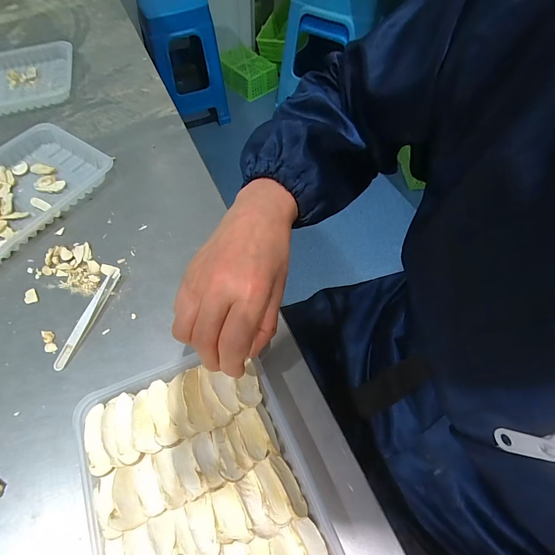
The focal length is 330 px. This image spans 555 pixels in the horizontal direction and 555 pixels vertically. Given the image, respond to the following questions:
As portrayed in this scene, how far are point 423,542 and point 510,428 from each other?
0.22m

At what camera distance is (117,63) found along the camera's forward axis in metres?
0.55

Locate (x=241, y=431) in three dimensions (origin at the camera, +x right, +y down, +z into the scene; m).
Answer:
(-0.029, 0.121, 0.243)

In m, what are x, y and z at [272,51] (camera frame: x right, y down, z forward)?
(-0.041, -1.013, 1.580)

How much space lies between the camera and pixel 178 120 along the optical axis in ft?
1.59

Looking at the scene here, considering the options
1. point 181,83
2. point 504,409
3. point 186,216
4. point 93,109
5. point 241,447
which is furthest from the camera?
point 181,83

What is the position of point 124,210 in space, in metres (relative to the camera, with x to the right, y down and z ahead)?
(-0.192, -0.083, 0.392)

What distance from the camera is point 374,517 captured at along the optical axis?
24.2 centimetres

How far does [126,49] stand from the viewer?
1.861 feet

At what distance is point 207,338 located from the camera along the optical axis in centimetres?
21.5

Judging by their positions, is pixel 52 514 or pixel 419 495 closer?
pixel 52 514

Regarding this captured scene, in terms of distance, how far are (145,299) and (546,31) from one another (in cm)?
32.6

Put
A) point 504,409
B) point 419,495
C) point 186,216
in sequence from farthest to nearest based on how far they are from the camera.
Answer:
point 186,216 → point 419,495 → point 504,409

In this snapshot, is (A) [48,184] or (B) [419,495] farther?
(A) [48,184]

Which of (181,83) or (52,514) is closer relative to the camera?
(52,514)

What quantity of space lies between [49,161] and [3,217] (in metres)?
0.11

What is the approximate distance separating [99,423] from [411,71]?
0.35 metres

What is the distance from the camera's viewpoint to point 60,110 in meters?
0.47

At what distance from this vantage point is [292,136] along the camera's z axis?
0.27 metres

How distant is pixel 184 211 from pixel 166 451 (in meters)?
0.28

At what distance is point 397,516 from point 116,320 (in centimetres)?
33.9

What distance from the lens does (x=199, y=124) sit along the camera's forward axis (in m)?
1.53

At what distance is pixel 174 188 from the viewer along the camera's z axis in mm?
421
